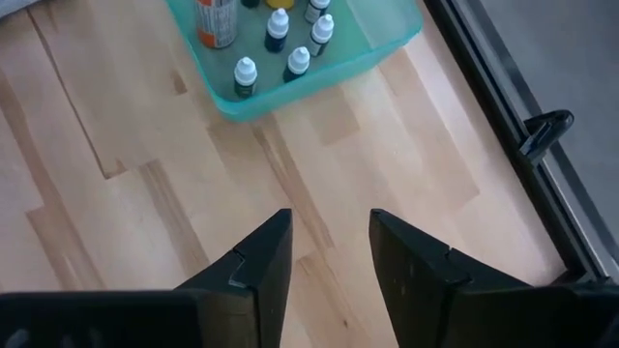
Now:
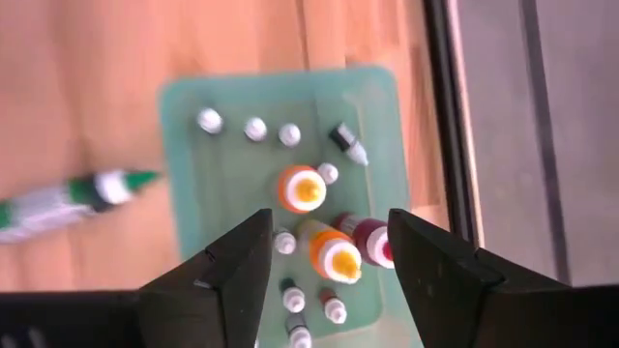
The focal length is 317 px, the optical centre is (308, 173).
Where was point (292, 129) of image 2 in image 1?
out of view
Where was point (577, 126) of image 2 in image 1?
[519, 19]
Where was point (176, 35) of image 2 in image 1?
out of view
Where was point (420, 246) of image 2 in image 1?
on the gripper
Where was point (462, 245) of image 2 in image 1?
on the gripper
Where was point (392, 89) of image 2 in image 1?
out of view
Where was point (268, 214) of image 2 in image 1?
on the gripper
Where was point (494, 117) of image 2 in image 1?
hidden
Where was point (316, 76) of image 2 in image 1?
out of view
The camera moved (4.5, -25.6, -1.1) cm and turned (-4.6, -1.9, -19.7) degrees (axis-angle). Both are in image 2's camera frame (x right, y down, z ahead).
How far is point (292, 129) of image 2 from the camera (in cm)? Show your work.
In image 1: out of view, so can't triangulate
Depth ≈ 25.8 cm
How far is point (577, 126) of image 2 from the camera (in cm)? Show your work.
In image 1: (519, 19)
Lens distortion: small
Without the rotation = (519, 19) rotated by (4.6, 1.9, 19.7) degrees = (589, 71)
Shift in y = 71 − 126 = -55 px
Pixels from centre = 71 − 173 = -102 px
Depth = (focal length × move down − pixels from centre × move ahead) / shift = (317 × (-25.6) − (-102) × (-1.1)) / (-55) = (-8115.2 − 112.2) / (-55) = -8227.4 / (-55) = 149.6 cm
